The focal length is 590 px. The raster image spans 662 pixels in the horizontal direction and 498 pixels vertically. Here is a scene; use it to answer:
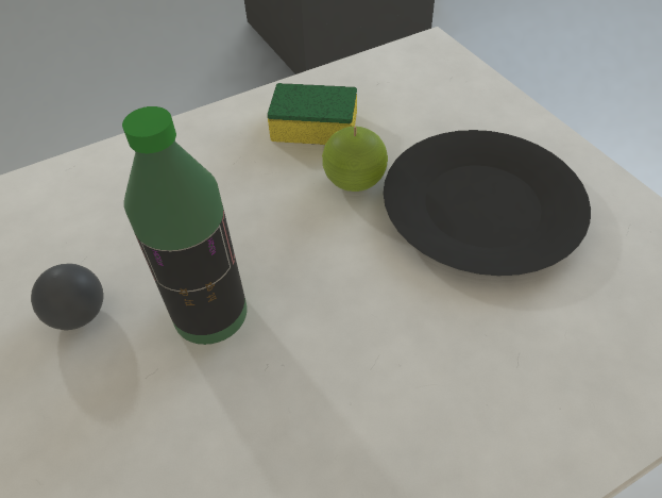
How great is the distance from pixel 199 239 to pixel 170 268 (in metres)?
0.035

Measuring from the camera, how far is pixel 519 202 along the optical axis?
0.595 meters

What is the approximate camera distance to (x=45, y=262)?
0.567 m

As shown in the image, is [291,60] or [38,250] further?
[291,60]

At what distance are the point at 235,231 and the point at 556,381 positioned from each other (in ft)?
1.056

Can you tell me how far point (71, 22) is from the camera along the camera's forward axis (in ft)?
7.943

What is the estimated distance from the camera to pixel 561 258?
0.531 metres

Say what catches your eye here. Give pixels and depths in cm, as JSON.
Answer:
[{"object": "sponge", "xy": [310, 112], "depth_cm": 64.3}, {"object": "plate", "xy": [487, 202], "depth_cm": 59.6}, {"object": "bottle", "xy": [182, 231], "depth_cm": 39.6}, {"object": "ball", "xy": [67, 296], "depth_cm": 47.9}]

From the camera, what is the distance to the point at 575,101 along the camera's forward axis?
6.550 ft

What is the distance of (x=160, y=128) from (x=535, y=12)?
238.4 cm

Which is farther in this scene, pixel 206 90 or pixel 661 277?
pixel 206 90

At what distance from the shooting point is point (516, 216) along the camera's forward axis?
0.583 metres

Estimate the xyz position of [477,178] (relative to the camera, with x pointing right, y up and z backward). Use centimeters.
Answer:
(15.4, 7.4, -61.9)

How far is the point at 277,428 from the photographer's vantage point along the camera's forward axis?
1.492 ft

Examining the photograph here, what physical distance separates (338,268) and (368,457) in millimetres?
178

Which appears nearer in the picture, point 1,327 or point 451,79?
point 1,327

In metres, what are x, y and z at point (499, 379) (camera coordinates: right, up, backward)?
(0.136, -0.105, -0.476)

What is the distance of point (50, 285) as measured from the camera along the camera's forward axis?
1.572ft
